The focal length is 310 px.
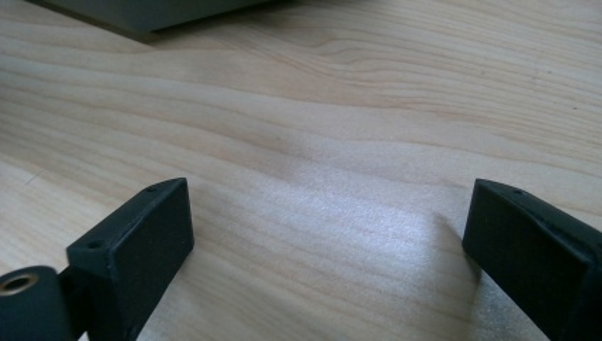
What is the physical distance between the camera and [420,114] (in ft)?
0.306

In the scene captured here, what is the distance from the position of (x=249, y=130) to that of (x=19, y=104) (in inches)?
2.76

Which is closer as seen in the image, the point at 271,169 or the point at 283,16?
the point at 271,169

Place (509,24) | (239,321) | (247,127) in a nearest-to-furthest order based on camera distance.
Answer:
(239,321) → (247,127) → (509,24)

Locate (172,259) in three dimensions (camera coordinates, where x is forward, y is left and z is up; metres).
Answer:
(0.060, 0.025, -0.017)

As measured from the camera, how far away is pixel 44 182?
80 mm

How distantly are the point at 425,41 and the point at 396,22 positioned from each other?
13 millimetres

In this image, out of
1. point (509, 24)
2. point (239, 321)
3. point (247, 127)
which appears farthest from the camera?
point (509, 24)

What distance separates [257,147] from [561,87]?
0.325ft

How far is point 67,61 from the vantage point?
3.97 inches

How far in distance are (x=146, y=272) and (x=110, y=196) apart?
0.036 meters

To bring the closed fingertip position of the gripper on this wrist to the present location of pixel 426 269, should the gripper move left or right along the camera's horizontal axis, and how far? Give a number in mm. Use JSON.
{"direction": "right", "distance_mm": 21}

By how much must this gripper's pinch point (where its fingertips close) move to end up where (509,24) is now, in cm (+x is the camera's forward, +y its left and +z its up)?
(0.0, -6.8, 6.0)

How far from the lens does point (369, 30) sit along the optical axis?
11.0 cm

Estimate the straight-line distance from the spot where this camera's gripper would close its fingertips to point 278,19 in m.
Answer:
0.064

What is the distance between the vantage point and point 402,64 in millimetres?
103

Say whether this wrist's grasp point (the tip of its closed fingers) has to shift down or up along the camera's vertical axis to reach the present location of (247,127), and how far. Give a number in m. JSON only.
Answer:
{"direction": "up", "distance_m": 0.019}

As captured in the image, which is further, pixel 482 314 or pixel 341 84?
pixel 341 84

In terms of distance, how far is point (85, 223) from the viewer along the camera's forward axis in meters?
0.075

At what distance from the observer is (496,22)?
0.113 metres

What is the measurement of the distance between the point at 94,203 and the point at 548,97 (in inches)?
5.36

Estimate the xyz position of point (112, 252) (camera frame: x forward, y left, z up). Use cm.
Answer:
(4.5, 2.7, -1.2)

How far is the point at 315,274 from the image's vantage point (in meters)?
0.071

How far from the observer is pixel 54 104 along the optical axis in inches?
3.63

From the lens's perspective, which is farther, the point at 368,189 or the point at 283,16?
the point at 283,16

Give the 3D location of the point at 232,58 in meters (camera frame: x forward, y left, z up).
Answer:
(0.103, 0.023, 0.037)

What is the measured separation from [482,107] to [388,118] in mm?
30
